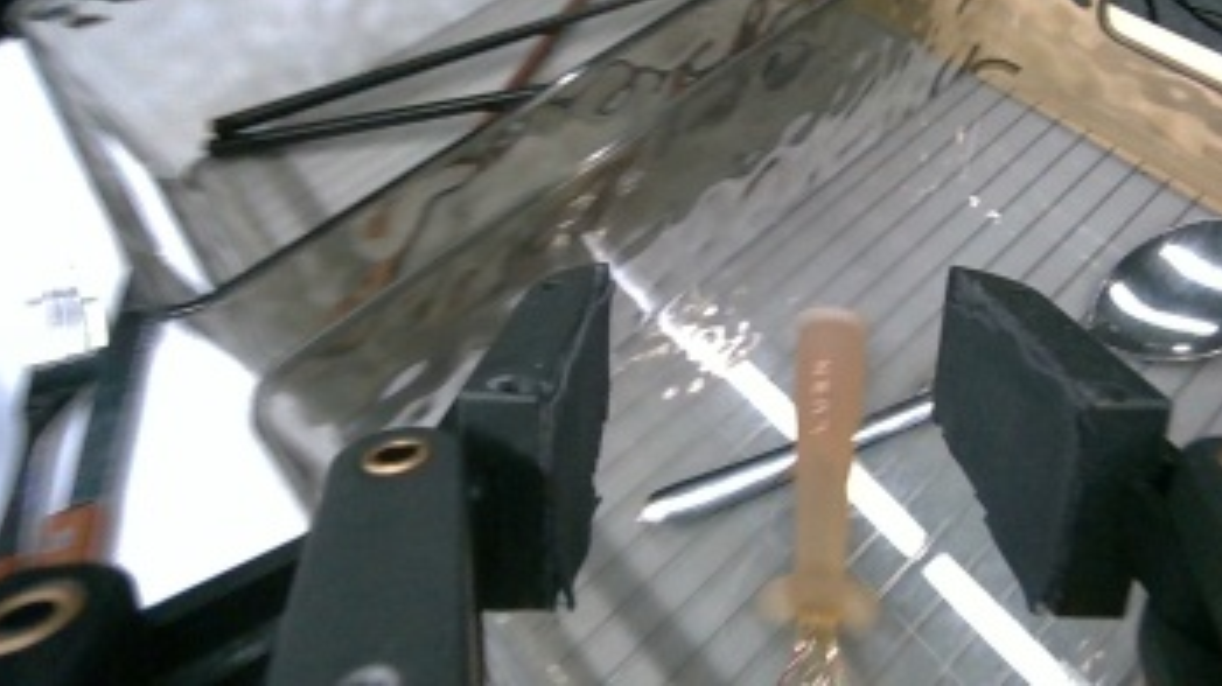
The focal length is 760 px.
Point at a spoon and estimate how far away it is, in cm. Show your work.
Location: (1192, 292)
Opposite edges: (1158, 235), (1216, 351)
Span in the image = sqrt((1216 - 1158)^2 + (351 - 235)^2) = 130 px
Real span ≈ 3.7 cm
Distance = focal length * real span / span in the image = 760 * 3.7 / 130 = 21.6 cm
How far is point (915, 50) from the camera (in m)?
0.247
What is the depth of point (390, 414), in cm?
17.5
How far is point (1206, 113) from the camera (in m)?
0.235
